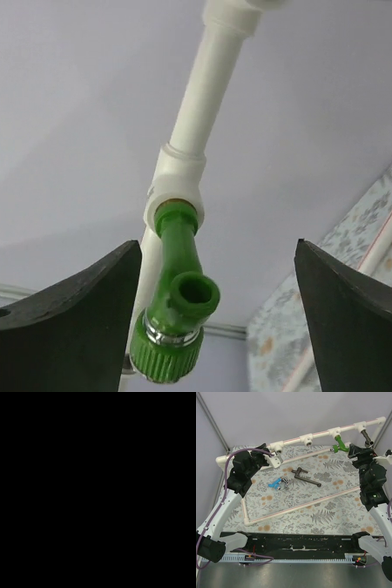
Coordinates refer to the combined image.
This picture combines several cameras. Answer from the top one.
What's the camera depth reading for the green faucet @ (x=176, y=305)? (in centimeters) Roughly is fine.

14

